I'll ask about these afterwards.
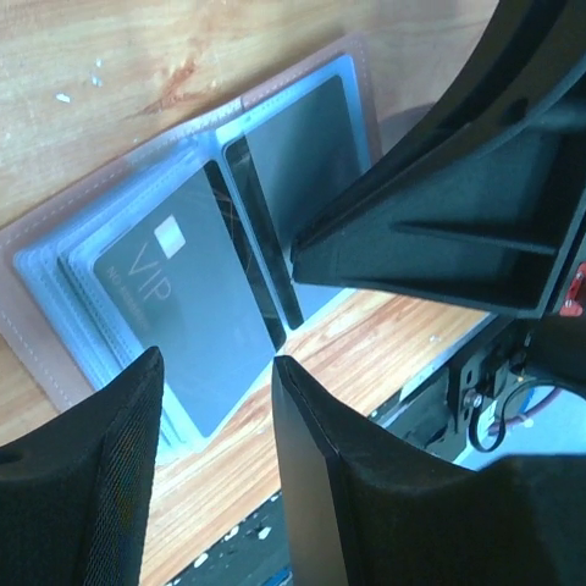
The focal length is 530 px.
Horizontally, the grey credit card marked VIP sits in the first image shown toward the left.
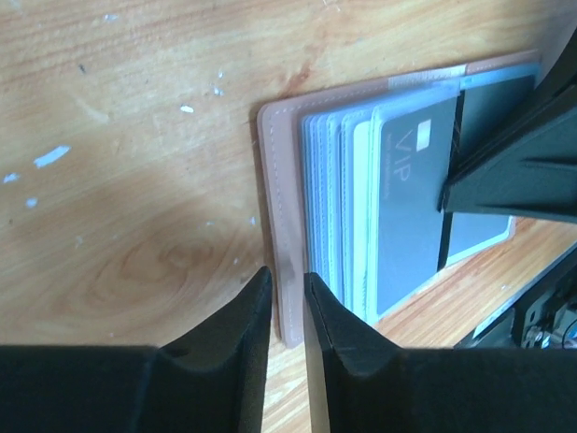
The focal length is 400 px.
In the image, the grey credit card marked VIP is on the right.
